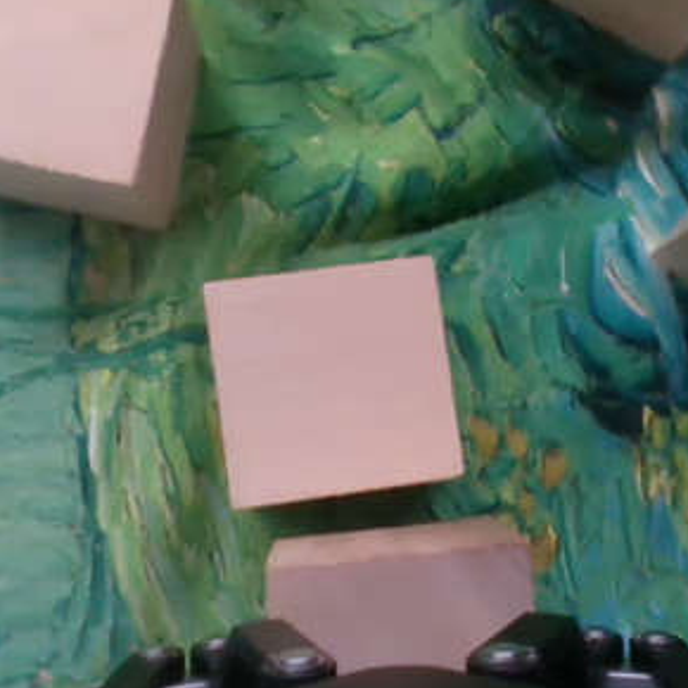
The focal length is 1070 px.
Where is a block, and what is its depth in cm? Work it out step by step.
Position in the image: (330, 357)
Edge pixels: (219, 397), (450, 367)
Span in pixels = √((450 - 219)² + (397 - 367)²) = 233 px
True span ≈ 5.9 cm
Depth = focal length · true span / span in pixels = 1070 · 5.9 / 233 = 27.1 cm
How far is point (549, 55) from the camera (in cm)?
34.4
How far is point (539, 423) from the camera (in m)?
0.34
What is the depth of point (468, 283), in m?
0.34
